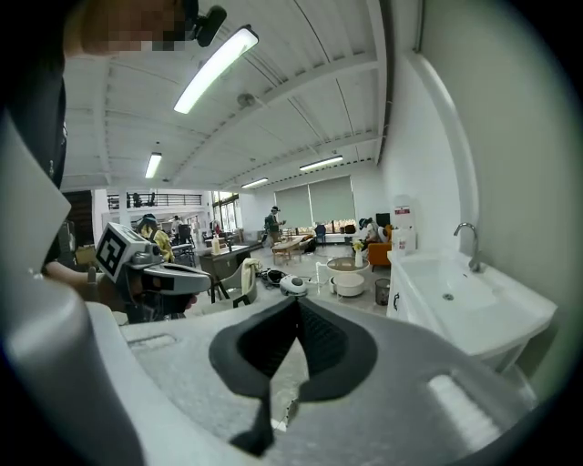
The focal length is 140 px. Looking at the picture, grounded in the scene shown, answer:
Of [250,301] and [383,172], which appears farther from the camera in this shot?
[383,172]

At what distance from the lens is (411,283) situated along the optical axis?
0.540m

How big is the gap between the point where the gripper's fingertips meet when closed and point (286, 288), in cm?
221.7

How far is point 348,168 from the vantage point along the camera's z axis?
495.8 cm

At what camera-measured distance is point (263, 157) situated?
3.703 meters

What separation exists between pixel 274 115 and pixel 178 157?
8.416 feet

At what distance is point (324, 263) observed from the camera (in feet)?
11.592

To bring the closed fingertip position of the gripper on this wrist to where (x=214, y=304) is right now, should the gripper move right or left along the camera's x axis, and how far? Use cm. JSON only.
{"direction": "left", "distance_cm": 79.1}

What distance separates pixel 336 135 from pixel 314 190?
276.9cm

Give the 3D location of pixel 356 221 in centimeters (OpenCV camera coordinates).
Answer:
(246.0, -27.8, 511.0)

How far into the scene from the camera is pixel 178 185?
3755 mm

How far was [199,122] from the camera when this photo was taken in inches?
68.16

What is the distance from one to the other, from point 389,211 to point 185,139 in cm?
591.0

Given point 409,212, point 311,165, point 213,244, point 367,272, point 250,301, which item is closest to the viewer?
point 250,301

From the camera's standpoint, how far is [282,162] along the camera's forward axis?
3940 millimetres

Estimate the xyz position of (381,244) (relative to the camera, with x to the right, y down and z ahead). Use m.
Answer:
(1.723, 0.310, 2.442)

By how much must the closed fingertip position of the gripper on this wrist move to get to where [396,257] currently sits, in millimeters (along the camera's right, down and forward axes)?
(836, 176, 841)

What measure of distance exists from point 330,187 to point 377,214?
2129 millimetres

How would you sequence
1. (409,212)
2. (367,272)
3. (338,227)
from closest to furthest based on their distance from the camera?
(409,212) < (367,272) < (338,227)

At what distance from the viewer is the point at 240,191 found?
5.255 meters

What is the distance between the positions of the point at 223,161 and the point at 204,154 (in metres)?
1.004

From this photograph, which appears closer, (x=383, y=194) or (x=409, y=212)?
(x=409, y=212)

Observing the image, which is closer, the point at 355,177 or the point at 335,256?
the point at 335,256

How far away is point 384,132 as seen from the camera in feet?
7.949

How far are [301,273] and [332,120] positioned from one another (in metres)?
3.361

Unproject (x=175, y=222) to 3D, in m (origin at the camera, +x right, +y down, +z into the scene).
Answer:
(-4.559, -0.238, 4.350)

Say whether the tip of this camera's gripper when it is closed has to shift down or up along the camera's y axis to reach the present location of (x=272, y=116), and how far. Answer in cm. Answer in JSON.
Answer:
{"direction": "up", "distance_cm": 206.2}
